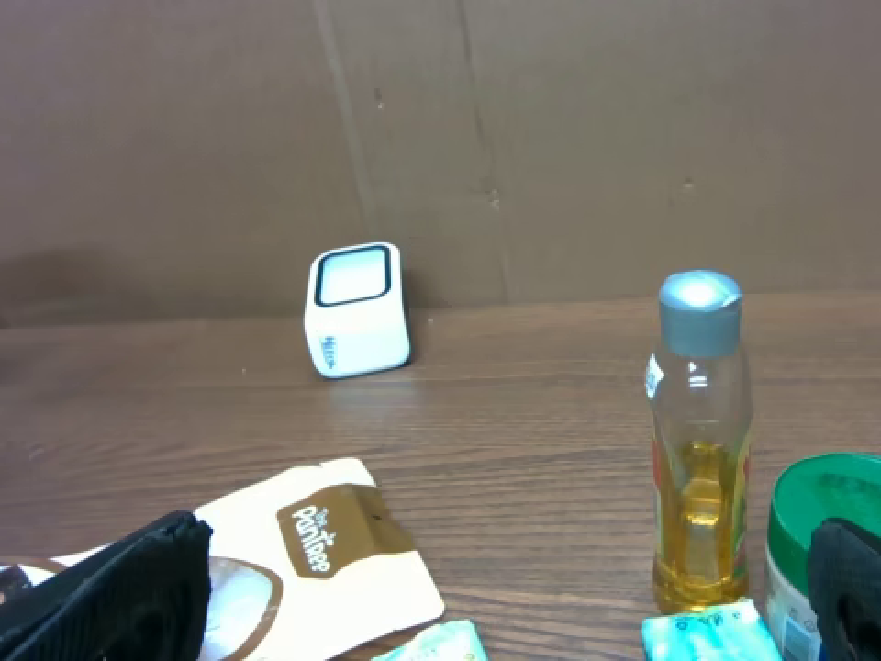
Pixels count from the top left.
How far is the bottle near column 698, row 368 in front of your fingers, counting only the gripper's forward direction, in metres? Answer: Around 0.132 metres
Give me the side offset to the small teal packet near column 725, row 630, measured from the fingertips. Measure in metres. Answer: Right by 0.082 metres
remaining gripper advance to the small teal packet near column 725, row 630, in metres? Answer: Around 0.097 metres
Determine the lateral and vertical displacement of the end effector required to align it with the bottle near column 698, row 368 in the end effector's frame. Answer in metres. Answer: Right by 0.067 metres / down by 0.039 metres
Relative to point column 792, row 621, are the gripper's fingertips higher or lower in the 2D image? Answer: Higher
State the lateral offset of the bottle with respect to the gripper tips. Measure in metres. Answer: Right by 0.067 metres
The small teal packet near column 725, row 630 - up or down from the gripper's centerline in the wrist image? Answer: Down
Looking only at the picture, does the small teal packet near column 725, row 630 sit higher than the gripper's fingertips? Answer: No
